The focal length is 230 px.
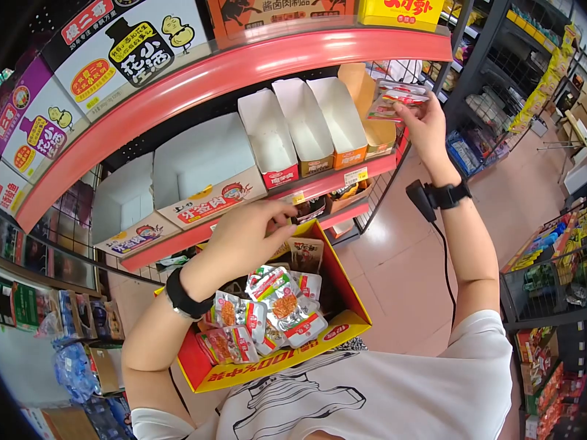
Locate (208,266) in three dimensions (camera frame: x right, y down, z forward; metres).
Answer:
(-0.091, 0.049, 0.225)

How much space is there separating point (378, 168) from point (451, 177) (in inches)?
9.77

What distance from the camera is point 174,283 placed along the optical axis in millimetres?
220

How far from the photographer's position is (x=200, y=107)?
0.504m

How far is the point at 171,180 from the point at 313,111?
363mm

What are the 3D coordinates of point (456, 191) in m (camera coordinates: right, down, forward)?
(0.230, -0.040, 0.255)

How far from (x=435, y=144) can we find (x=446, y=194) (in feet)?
0.244

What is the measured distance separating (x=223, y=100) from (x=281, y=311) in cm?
51.5

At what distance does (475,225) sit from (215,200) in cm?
43.8

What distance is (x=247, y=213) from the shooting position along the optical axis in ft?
0.828

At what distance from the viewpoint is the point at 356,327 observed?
12.80 inches

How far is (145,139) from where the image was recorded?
49.5cm

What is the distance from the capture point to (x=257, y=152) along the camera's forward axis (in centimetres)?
50.2

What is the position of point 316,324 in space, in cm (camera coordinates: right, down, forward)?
(3.7, 18.2, 35.9)

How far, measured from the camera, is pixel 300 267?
425mm

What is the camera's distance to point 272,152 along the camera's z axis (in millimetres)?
500

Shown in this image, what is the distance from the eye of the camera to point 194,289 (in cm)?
21.6
